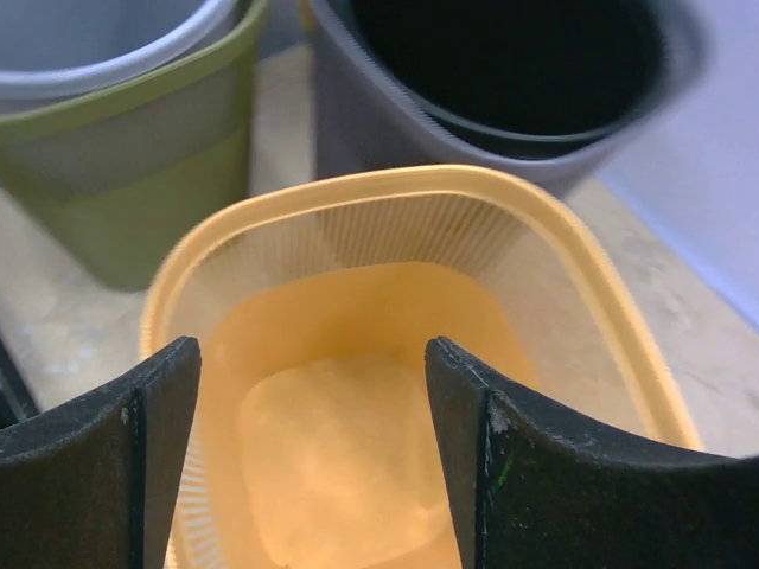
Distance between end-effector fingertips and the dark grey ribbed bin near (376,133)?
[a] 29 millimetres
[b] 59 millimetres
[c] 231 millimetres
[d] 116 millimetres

[c] 231 millimetres

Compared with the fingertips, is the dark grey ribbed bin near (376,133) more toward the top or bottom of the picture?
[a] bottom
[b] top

[b] top

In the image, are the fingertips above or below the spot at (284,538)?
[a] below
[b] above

[b] above

